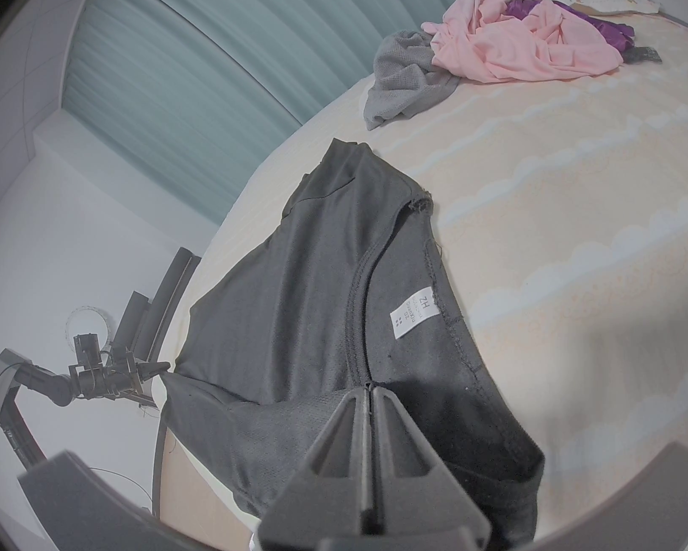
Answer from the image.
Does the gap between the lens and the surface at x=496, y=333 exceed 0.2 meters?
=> No
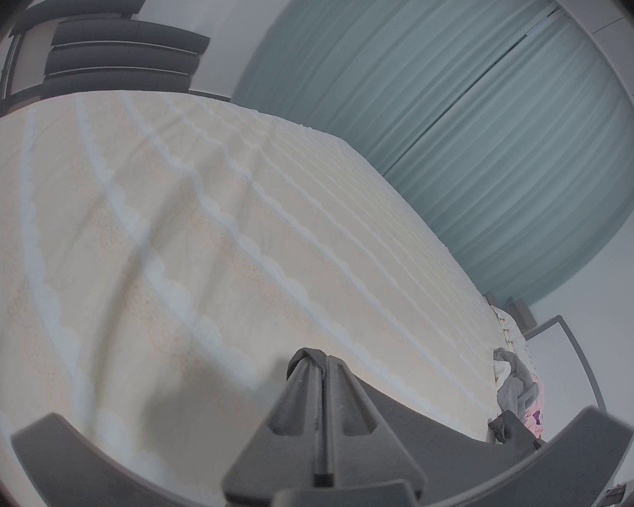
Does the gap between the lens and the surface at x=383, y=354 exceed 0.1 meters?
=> Yes
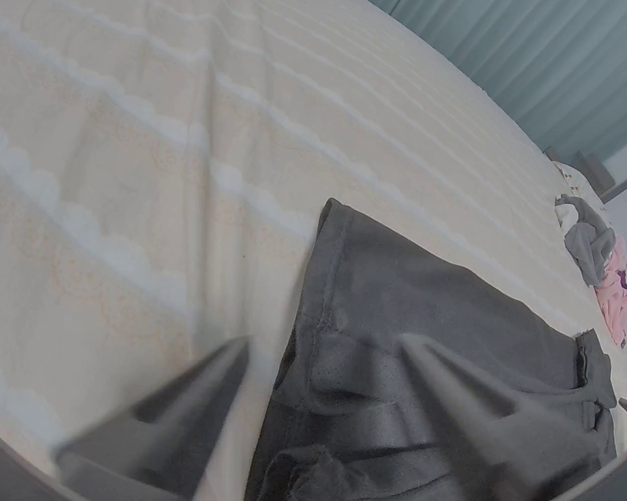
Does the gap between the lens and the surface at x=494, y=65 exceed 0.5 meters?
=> Yes
